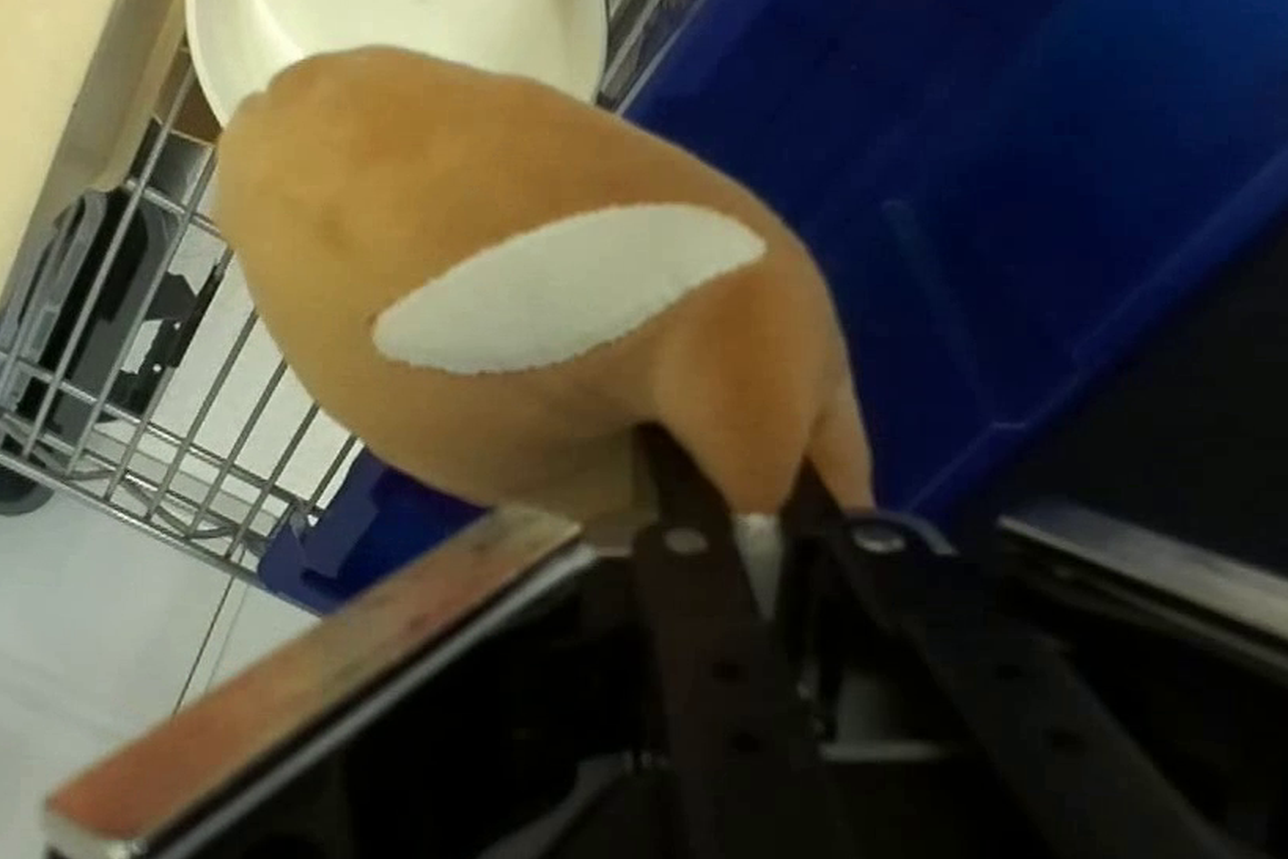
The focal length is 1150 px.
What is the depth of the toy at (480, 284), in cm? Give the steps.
Actual size ≈ 9.2 cm
Edge pixels: (214, 214), (853, 384)
Size in pixels = √((853 − 214)² + (384 − 214)²) = 661 px
Depth = focal length × actual size ÷ size in pixels = 1150 × 9.2 ÷ 661 = 16.0 cm
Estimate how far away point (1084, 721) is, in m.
0.091
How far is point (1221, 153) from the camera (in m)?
0.295
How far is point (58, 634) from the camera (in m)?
1.129
